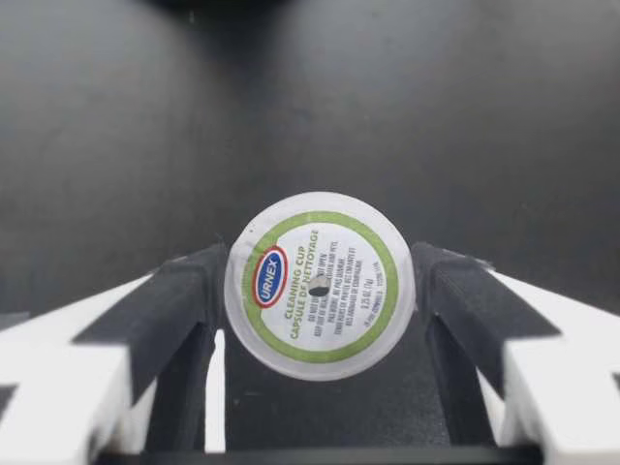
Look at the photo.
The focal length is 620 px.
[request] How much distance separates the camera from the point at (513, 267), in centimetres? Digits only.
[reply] 34
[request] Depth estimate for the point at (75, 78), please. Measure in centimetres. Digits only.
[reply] 41
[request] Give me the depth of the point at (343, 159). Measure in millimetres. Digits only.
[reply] 381
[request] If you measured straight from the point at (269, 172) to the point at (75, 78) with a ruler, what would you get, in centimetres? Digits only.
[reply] 16
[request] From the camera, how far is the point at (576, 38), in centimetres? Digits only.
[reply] 44
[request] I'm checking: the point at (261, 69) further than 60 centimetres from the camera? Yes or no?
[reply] no
